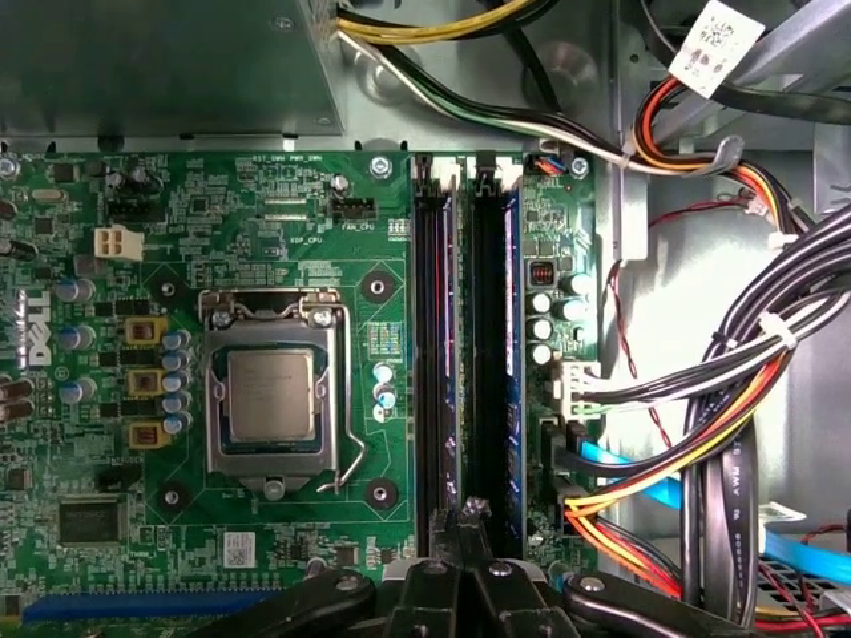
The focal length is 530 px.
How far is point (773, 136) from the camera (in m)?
0.179
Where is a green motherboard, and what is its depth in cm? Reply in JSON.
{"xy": [267, 186], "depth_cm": 19.0}
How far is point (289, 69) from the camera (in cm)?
14.7
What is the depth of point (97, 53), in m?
0.137
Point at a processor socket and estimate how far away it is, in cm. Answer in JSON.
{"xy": [273, 400], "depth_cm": 18.5}
